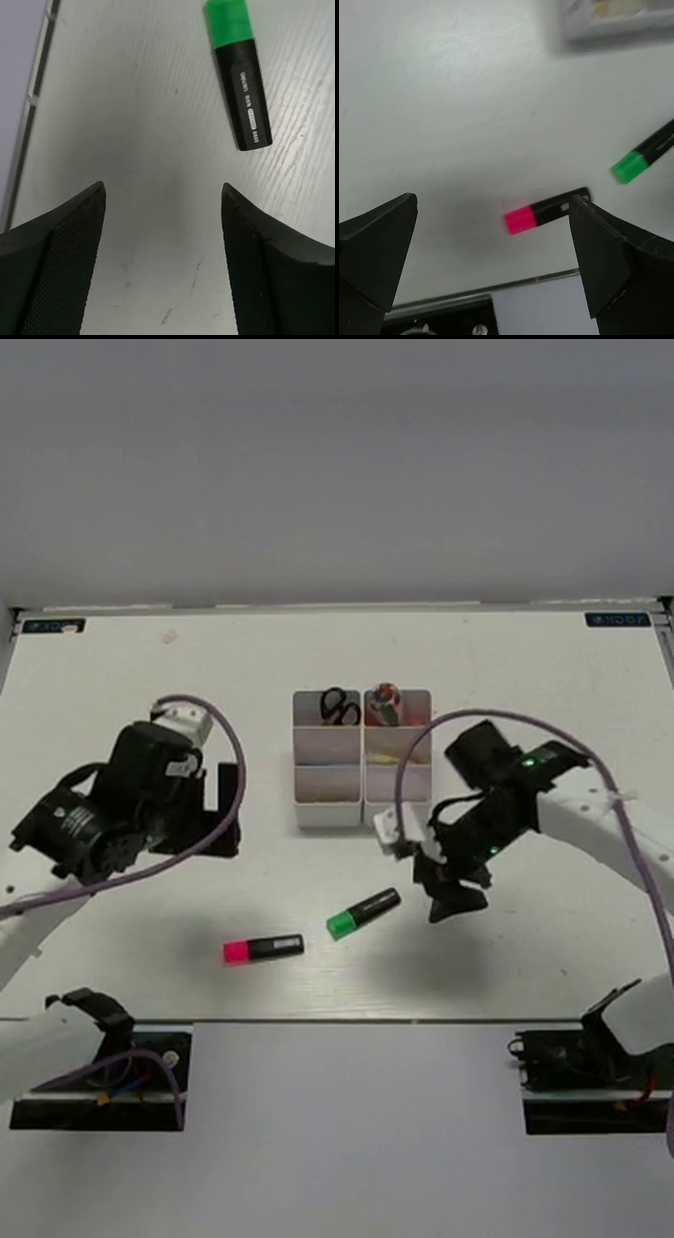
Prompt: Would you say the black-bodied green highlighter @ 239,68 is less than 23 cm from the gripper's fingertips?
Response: Yes.

